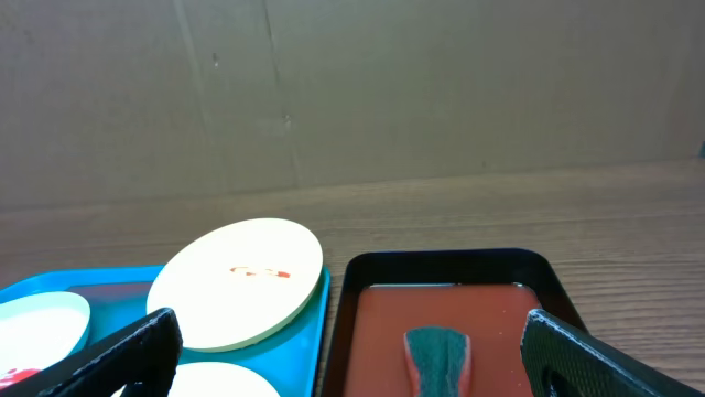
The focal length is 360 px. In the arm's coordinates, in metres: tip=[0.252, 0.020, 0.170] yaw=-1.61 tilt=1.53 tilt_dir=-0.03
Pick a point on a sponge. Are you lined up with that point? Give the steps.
Sponge: pixel (436, 345)
Where the gripper would land if lowered vertically: below the picture
Offset right in the picture ≈ 0.045 m
Offset up in the picture ≈ 0.119 m
Picture right, in the arm's axes = (cos(yaw), sin(yaw)) = (cos(-1.61), sin(-1.61)) = (-0.039, -0.999)
Picture up, in the arm's axes = (-sin(yaw), cos(yaw)) = (0.999, -0.039)
Move = offset right × picture right + offset up × picture up = 0.045 × (-0.039, -0.999) + 0.119 × (0.999, -0.039) = (0.117, -0.050) m
Goal = tip + move = (0.252, 0.020) + (0.117, -0.050) = (0.369, -0.030) m
Length of the move = √(0.117² + (-0.050)²) = 0.127 m
Lined up (within 0.02 m)? 0.127 ≥ 0.02, so no
